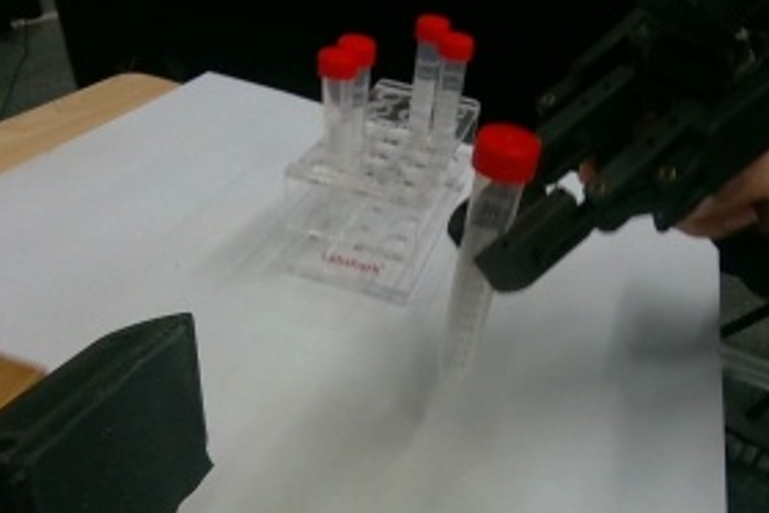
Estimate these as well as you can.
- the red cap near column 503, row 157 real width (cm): 2.1
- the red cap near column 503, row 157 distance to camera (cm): 18.7
